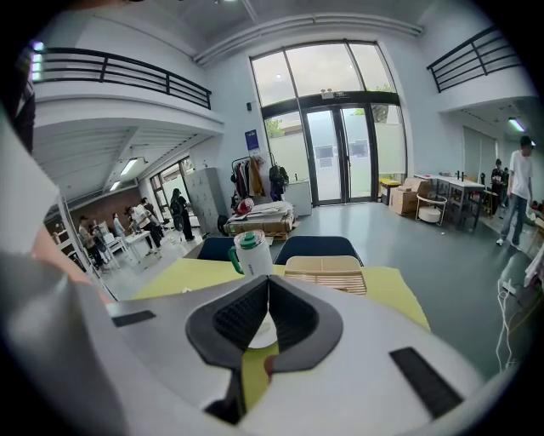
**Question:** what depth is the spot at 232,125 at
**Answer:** 2.79 meters

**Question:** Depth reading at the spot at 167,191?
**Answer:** 4.53 meters

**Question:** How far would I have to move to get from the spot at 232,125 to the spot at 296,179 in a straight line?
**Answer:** 2.12 meters

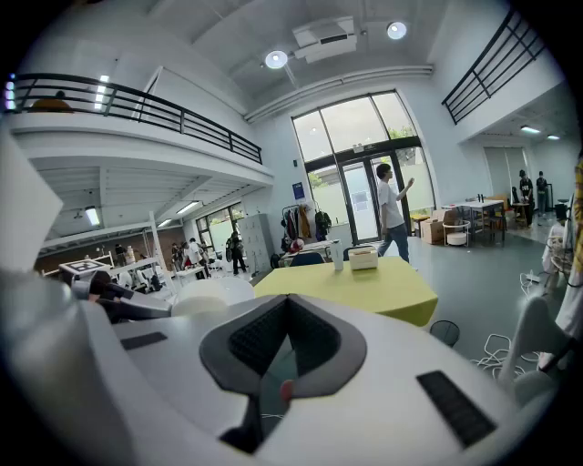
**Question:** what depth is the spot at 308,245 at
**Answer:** 3.18 meters

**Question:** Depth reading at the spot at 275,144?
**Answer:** 3.95 meters

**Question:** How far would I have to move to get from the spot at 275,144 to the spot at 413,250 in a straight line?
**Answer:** 4.69 meters

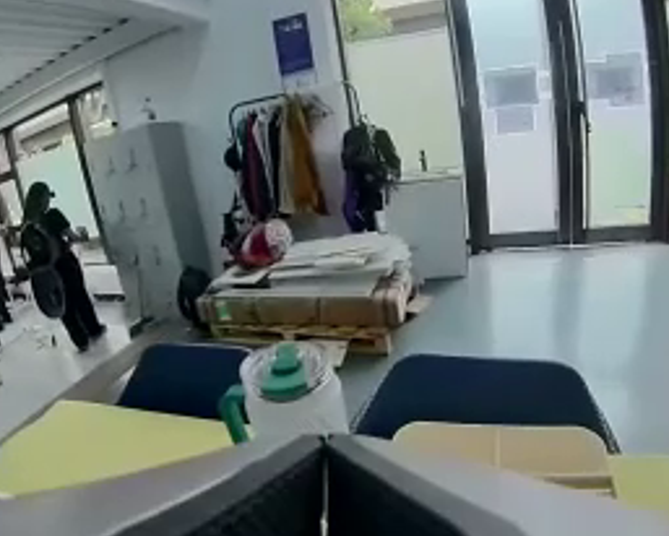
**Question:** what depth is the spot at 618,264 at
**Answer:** 2.56 meters

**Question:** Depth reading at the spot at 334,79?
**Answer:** 2.88 meters

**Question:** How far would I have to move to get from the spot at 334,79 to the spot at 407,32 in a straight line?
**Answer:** 0.73 meters

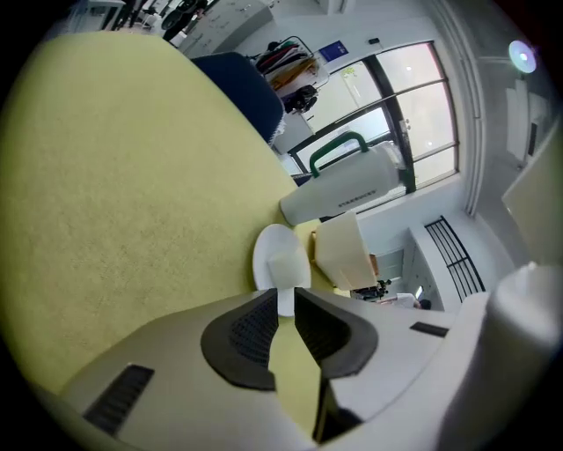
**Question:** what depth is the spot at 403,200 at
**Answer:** 2.95 meters

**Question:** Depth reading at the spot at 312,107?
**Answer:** 2.16 meters

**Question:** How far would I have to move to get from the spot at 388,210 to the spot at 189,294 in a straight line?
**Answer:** 4.32 meters

